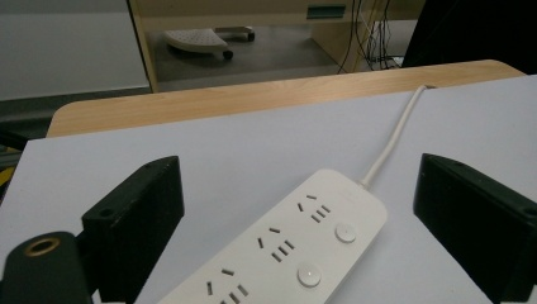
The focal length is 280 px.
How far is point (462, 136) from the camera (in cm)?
33.6
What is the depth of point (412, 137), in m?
0.326
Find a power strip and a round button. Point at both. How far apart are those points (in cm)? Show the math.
Power strip: pixel (285, 262), depth ~ 17.6 cm
Round button: pixel (308, 274), depth ~ 17.0 cm
Gap across the image ~ 1.5 cm
Depth gap = 17.6 - 17.0 = 0.6 cm
Total distance = sqrt(gap across the image**2 + depth gap**2) = sqrt(1.5**2 + 0.6**2) = 1.6 cm
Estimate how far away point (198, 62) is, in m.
1.573
